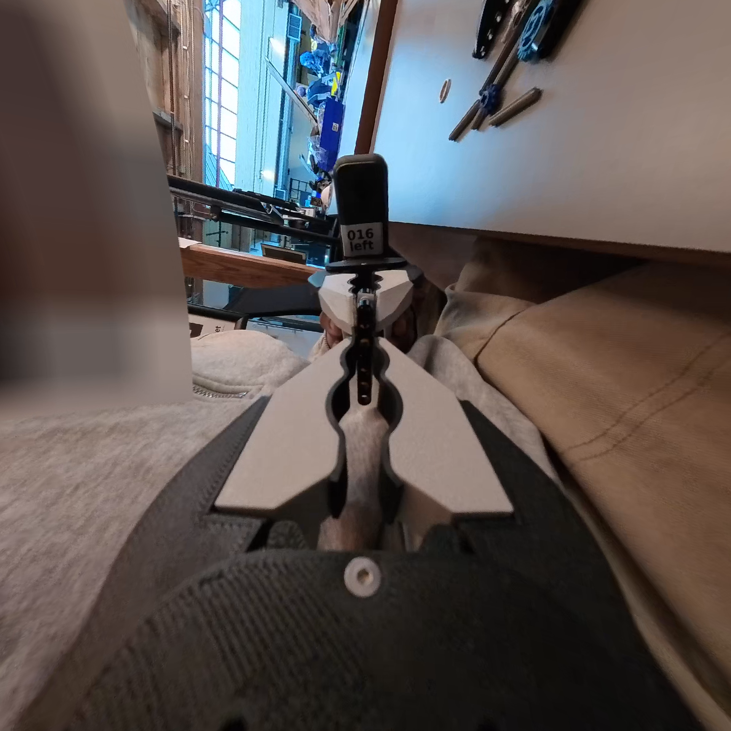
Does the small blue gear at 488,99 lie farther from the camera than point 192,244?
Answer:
Nope
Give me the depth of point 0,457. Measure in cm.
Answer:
13.3
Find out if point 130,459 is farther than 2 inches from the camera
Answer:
Yep
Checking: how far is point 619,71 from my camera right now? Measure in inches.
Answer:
4.2
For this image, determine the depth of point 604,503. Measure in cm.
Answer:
11.6
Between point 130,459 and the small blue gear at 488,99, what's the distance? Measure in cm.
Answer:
27.1
